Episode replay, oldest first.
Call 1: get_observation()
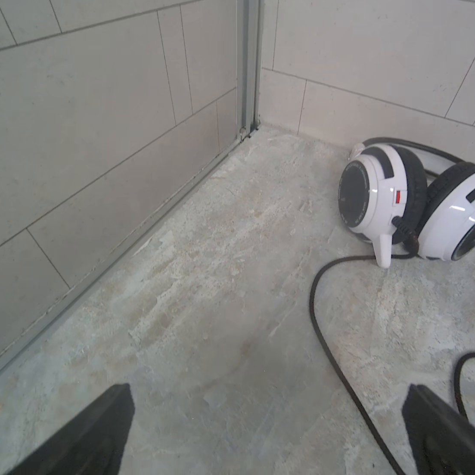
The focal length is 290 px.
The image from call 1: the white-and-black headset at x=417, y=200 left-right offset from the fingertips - 14 centimetres to the right
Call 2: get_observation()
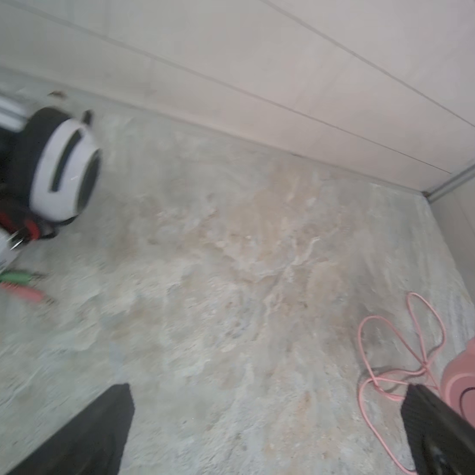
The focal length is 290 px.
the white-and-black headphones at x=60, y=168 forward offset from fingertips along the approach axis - 19 centimetres
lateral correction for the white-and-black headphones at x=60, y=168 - left
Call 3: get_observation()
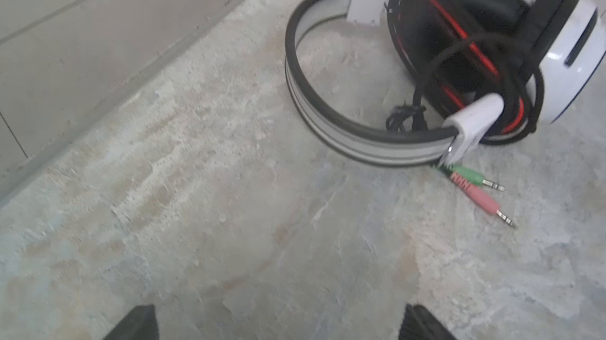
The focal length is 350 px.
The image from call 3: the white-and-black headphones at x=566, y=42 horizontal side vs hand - right
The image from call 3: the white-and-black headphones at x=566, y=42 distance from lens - 22 centimetres
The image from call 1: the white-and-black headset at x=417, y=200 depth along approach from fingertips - 19 centimetres
